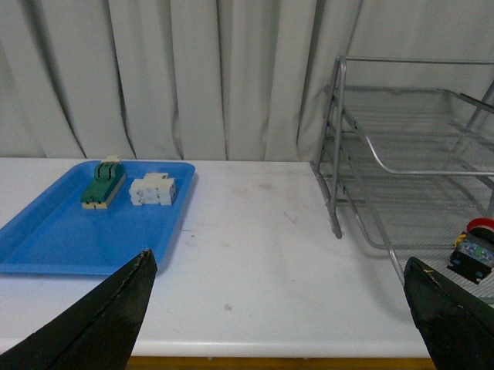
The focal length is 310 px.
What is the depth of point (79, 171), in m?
0.660
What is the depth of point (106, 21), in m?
0.583
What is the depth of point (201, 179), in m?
0.687
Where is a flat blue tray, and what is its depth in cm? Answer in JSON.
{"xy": [69, 230], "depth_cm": 52.5}
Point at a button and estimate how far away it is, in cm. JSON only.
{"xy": [475, 250], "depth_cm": 33.1}
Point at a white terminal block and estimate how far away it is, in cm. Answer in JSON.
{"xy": [153, 189], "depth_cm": 57.7}
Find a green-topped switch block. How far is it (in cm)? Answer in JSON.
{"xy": [103, 183], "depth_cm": 60.1}
